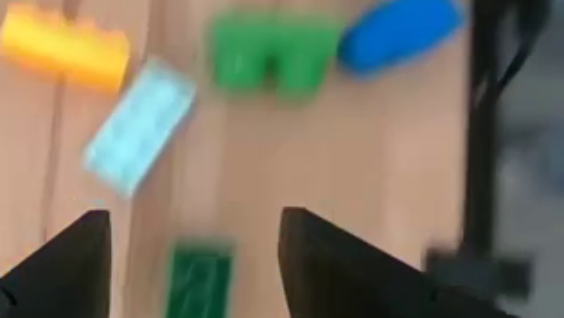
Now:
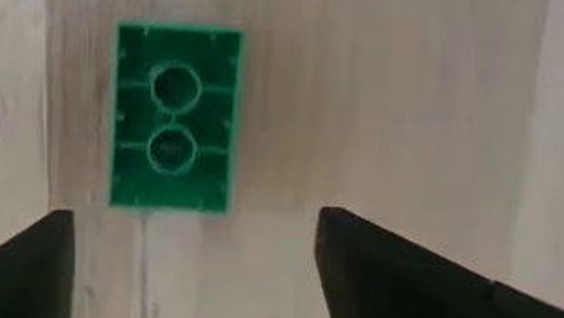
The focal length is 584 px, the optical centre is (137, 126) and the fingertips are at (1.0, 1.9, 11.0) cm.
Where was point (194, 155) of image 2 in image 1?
[207, 311]
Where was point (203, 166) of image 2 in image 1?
[212, 317]
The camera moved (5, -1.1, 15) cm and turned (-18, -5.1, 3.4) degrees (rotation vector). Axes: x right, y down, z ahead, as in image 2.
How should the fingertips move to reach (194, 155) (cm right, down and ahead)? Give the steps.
Same point in image 1: (207, 311)
Lens distortion: small
With the camera's turn undone = (207, 311) rotated by (18, 5.1, -3.4) degrees = (262, 117)
Disparity in x = 262 - 194 = 68 px
Pixels from centre = 262 - 137 = 125 px
Depth = (focal length * move right - pixels from centre * move ahead) / disparity = (584 * 5 - 125 * 15) / 68 = (2920 - 1875) / 68 = 1045 / 68 = 15.4 cm
Right of the camera = (x - centre x) * depth / focal length = (194 - 137) * 15.4 / 584 = 1.5 cm
Down from the camera = (y - centre y) * depth / focal length = (155 - 126) * 15.4 / 584 = 0.8 cm
From the fingertips = (right, down, depth) - fingertips = (1.5, 0.8, 15.4) - (1.0, 1.9, 11.0) = (0.5, -1.1, 4.4) cm
Between the fingers? no
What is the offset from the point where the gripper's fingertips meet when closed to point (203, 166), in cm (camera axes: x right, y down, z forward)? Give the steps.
Same point in image 1: (212, 317)
Lens distortion: small
With the camera's turn undone = (212, 317) rotated by (18, 5.1, -3.4) degrees = (266, 122)
Disparity in x = 266 - 203 = 63 px
Pixels from centre = 266 - 137 = 129 px
Depth = (focal length * move right - pixels from centre * move ahead) / disparity = (584 * 5 - 129 * 15) / 63 = (2920 - 1935) / 63 = 985 / 63 = 15.6 cm
Right of the camera = (x - centre x) * depth / focal length = (203 - 137) * 15.6 / 584 = 1.8 cm
Down from the camera = (y - centre y) * depth / focal length = (166 - 126) * 15.6 / 584 = 1.1 cm
From the fingertips = (right, down, depth) - fingertips = (1.8, 1.1, 15.6) - (1.0, 1.9, 11.0) = (0.8, -0.8, 4.6) cm
Between the fingers? no
